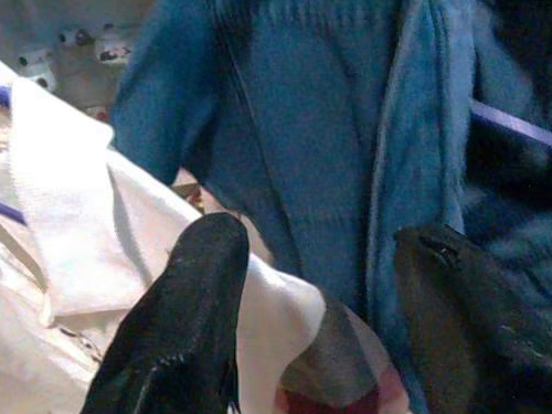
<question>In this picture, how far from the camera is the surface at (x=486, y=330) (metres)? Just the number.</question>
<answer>0.064</answer>
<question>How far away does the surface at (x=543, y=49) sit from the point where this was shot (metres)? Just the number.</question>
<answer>0.205</answer>
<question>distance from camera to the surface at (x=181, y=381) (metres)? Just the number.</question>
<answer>0.061</answer>
